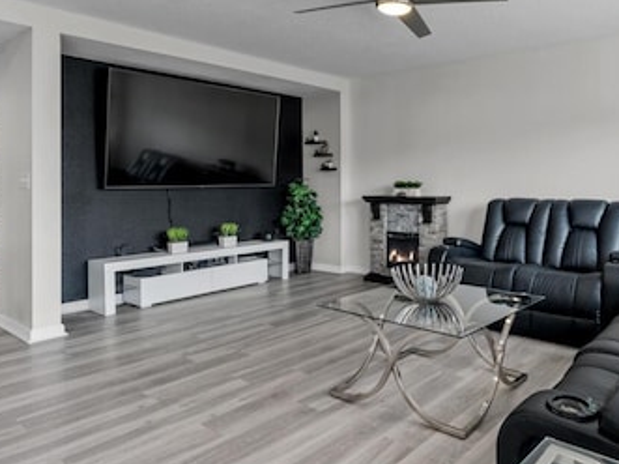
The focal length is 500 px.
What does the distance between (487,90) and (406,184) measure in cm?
133

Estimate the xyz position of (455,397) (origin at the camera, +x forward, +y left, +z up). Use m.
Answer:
(2.73, -0.80, -0.88)

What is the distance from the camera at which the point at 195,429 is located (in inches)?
104

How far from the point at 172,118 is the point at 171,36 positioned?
966 mm

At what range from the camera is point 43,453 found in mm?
2569

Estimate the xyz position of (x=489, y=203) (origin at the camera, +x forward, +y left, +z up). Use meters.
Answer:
(4.75, -1.79, 0.29)

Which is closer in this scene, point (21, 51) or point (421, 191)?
point (21, 51)

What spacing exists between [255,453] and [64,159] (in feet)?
12.2

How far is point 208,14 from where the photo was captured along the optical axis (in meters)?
3.87

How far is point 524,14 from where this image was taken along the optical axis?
137 inches

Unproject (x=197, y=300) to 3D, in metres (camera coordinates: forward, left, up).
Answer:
(5.30, 1.01, -0.62)

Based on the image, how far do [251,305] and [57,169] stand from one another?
193 centimetres

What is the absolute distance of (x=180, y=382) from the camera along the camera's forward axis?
10.6 feet

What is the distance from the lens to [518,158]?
469 cm

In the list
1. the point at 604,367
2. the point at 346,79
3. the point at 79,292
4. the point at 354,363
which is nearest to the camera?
the point at 604,367

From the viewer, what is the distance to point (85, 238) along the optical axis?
525 centimetres

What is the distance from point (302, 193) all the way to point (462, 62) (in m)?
2.54

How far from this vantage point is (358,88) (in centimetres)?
617

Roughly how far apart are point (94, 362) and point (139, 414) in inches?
38.8

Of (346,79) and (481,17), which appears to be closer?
(481,17)

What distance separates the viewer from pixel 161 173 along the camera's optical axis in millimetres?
5368

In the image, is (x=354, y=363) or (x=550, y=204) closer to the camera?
(x=354, y=363)

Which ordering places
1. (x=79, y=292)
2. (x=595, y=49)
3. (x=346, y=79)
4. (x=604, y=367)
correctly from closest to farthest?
1. (x=604, y=367)
2. (x=595, y=49)
3. (x=79, y=292)
4. (x=346, y=79)
